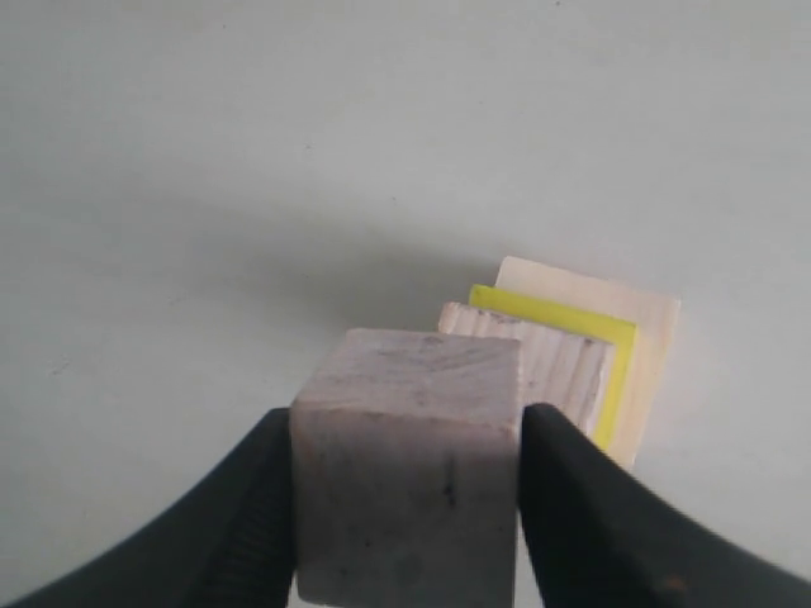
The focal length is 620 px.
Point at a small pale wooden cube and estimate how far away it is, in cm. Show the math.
Location: (407, 418)
Endpoints: (294, 468), (516, 468)
Apparent size = 516 − 294 = 222 px
True size ≈ 3.6 cm
Distance = focal length × true size / apparent size = 620 × 3.6 / 222 = 10.1 cm
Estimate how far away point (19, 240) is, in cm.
52.6
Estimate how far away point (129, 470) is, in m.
0.47
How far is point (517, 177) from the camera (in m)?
0.38
